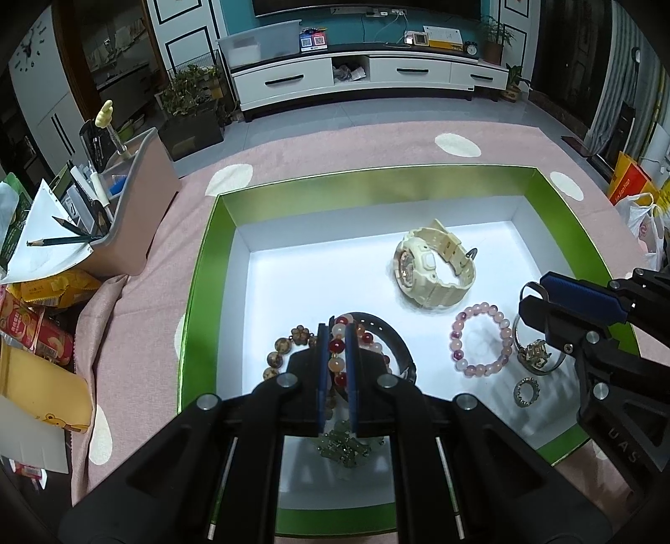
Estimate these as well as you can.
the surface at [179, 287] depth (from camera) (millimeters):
218
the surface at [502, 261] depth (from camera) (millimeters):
200
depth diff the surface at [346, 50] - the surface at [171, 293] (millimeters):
937
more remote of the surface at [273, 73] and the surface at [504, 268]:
surface at [273, 73]
